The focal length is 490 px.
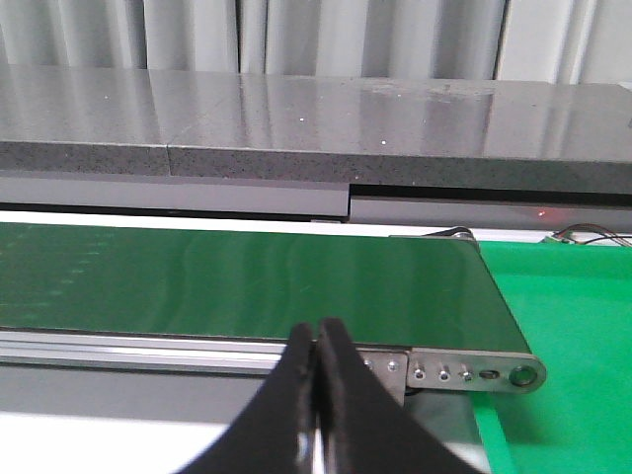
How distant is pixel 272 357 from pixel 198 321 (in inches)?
2.16

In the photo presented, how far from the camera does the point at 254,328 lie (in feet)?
1.03

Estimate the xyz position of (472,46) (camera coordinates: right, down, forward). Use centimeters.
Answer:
(37.4, -41.9, 115.0)

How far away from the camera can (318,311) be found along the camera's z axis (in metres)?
0.33

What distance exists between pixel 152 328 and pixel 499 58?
1095 millimetres

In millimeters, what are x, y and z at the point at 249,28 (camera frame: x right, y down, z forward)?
(-149, -463, 1148)

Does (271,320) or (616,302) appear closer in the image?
(271,320)

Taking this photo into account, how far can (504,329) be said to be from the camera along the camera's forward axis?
317mm

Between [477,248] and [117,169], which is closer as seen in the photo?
[477,248]

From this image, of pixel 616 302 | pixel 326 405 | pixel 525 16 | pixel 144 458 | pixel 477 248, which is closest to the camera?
pixel 326 405

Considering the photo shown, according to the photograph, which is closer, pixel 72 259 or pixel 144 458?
pixel 144 458

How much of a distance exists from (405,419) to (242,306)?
10.67 inches

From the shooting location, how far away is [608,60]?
43.70 inches

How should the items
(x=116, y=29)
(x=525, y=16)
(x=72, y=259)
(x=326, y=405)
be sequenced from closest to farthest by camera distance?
(x=326, y=405), (x=72, y=259), (x=525, y=16), (x=116, y=29)

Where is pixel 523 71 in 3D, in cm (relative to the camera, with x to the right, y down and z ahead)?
(48.9, -35.7, 113.7)

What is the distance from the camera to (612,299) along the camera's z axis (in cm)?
47.2

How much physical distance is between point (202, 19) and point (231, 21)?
0.07 m

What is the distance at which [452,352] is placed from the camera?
295 millimetres

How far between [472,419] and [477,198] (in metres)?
0.34

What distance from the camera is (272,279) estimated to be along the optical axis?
36.7 cm

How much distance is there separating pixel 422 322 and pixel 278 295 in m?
0.10

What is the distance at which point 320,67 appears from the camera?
122.2cm

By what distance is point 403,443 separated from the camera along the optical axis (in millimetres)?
66
